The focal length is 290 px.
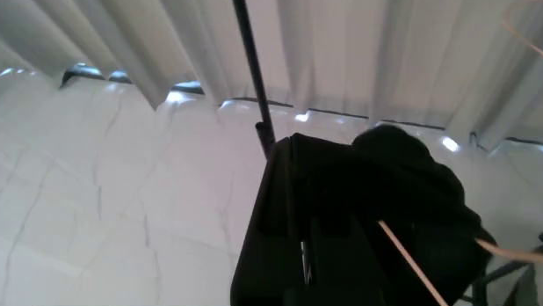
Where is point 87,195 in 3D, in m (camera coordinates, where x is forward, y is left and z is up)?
(1.583, 1.044, -0.243)

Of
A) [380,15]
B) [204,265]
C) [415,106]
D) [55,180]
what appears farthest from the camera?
[55,180]

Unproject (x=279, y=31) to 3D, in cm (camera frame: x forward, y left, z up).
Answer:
(130.6, -3.9, 55.8)

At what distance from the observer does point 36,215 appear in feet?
5.083

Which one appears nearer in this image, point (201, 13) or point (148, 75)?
point (201, 13)

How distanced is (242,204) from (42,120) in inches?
68.33

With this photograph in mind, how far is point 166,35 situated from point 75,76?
1.241 meters

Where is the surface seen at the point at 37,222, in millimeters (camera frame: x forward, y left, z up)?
(1521, 1284, -384)

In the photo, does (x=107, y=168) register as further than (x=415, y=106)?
Yes

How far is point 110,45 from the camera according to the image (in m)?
1.529

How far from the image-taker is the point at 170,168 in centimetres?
161.3

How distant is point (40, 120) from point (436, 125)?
2.618 m

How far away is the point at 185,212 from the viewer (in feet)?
4.699

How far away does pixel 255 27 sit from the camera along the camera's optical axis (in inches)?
53.23

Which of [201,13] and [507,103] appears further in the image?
[201,13]

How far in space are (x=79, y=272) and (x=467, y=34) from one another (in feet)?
6.453

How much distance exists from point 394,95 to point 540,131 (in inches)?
25.18

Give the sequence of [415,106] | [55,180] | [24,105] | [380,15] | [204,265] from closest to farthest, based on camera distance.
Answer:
[380,15] < [204,265] < [415,106] < [55,180] < [24,105]

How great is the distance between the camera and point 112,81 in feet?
7.127

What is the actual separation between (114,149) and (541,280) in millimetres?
2012

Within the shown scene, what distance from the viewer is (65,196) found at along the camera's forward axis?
1606 mm

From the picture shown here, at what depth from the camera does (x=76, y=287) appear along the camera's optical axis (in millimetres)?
1276

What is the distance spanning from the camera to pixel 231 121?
5.738 feet
